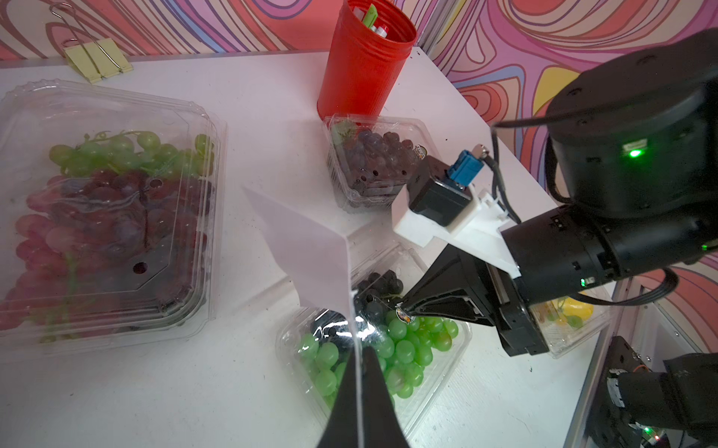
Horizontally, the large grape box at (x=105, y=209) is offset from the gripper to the left.
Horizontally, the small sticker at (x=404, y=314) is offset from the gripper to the right.
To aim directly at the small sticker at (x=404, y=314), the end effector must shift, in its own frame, down.
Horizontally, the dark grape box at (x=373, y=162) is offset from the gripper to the right.
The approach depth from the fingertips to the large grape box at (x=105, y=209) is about 0.117 m.
